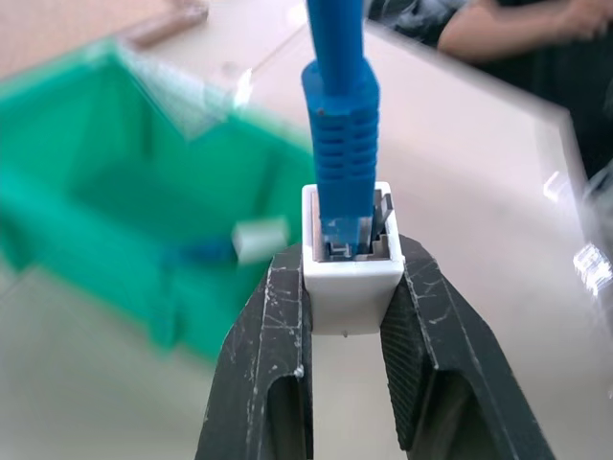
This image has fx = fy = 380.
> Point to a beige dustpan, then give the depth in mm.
not in this picture
> white coupler visible? (Y/N)
Y
> What's the depth to the spot at (117,91)? (Unit: mm) Roughly is fine. Just the number.
218
